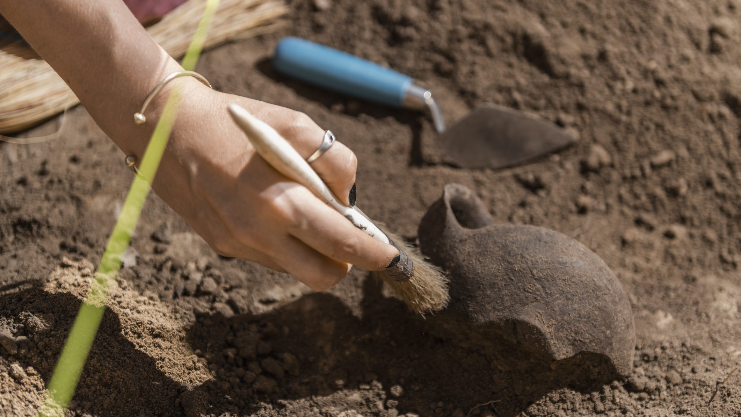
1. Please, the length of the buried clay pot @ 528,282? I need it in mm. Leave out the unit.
150
